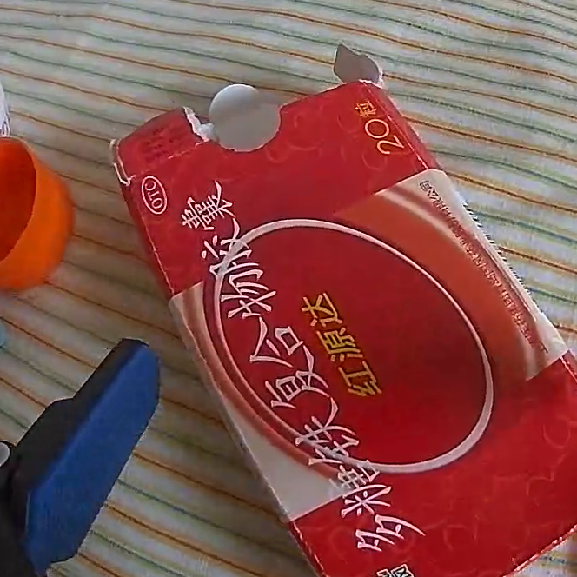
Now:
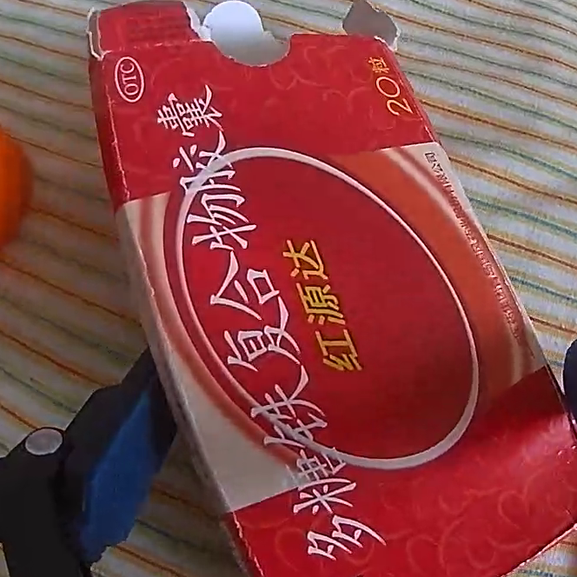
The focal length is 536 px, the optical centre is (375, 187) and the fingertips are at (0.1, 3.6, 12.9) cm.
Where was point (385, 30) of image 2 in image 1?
[371, 71]
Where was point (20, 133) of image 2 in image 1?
[61, 168]
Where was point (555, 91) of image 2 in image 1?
[551, 104]
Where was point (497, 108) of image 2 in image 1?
[495, 124]
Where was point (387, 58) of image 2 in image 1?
[374, 99]
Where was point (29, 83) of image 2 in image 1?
[67, 123]
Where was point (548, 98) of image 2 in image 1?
[544, 112]
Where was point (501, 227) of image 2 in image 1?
[500, 236]
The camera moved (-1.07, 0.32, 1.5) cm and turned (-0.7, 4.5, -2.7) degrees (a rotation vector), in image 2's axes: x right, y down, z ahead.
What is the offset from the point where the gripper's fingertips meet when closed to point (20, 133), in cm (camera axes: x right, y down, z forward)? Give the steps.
Same point in image 1: (61, 168)
Lens distortion: too large to triangulate
Estimated depth: about 14.2 cm
Right of the camera: about -11.3 cm
Down from the camera: about -1.7 cm
From the fingertips = (right, down, depth) - fingertips = (-11.3, -1.7, 14.2) - (0.1, 3.6, 12.9) = (-11.4, -5.3, 1.3) cm
Is that point where the fingertips would close? no
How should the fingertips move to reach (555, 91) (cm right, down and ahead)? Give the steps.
Same point in image 1: (551, 104)
Lens distortion: small
Corrected for the turn = (551, 104) rotated by (0.7, -4.5, 2.7) degrees = (509, 106)
Disparity in x = 509 - 555 = -46 px
Pixels from centre = 509 - 375 = 134 px
Depth = (focal length * move right - pixels from centre * move ahead) / disparity = (536 * (-1.07) - 134 * 1.5) / (-46) = (-573.52 - 201) / (-46) = -774.52 / (-46) = 16.8 cm
Right of the camera: about 5.9 cm
Down from the camera: about -3.2 cm
From the fingertips = (right, down, depth) - fingertips = (5.9, -3.2, 16.8) - (0.1, 3.6, 12.9) = (5.8, -6.8, 3.9) cm
Is that point where the fingertips would close? no
